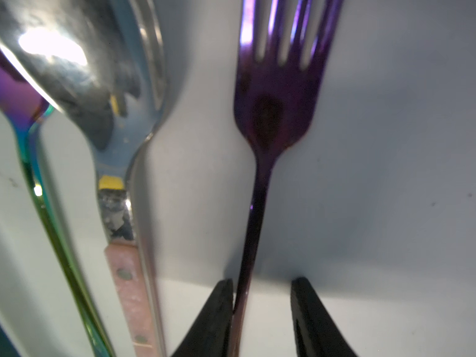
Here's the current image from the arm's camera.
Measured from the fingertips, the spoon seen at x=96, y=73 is 0.097 m away.
